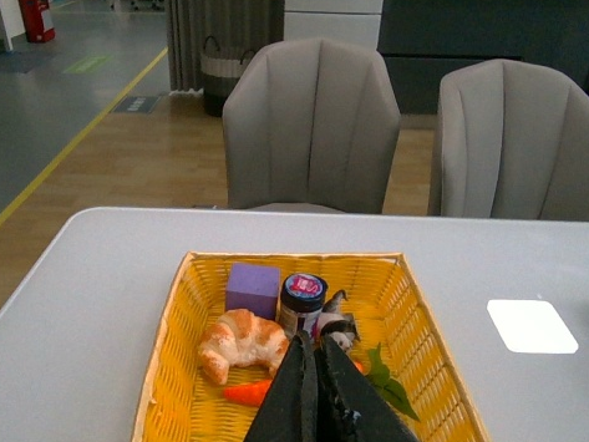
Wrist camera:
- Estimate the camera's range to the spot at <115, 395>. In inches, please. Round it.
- 20in.
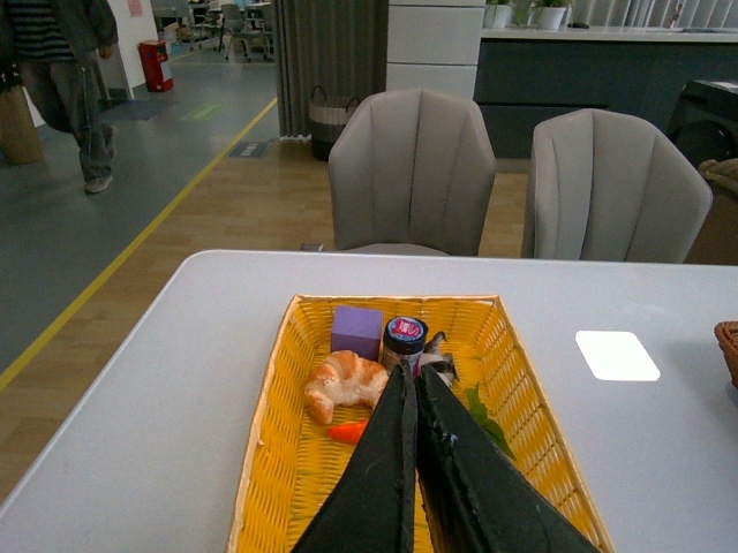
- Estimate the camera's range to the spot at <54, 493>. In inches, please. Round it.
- 17in.
